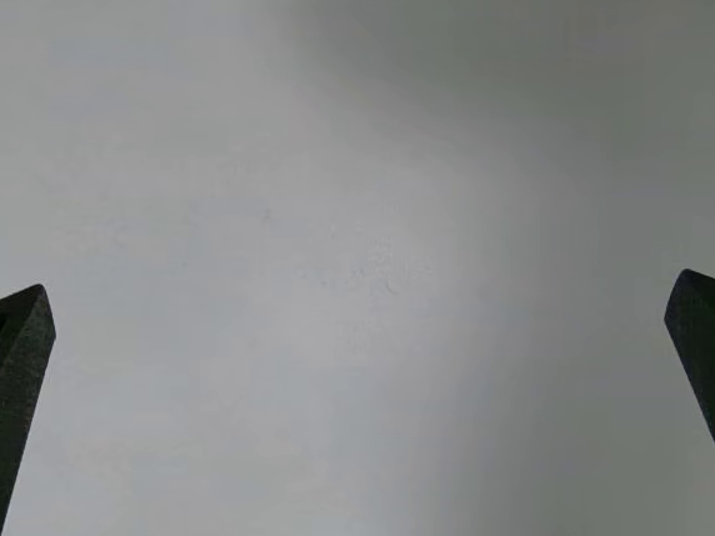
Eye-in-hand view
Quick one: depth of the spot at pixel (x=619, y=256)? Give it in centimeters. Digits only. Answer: 24.7
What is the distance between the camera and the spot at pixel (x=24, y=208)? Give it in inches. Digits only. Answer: 10.4
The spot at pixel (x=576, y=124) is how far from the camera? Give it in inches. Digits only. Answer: 9.5
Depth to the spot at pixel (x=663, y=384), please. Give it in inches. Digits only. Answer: 10.0
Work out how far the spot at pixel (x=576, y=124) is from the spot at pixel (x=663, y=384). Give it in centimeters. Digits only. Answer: 8.4
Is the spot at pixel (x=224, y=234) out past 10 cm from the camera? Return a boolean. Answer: True
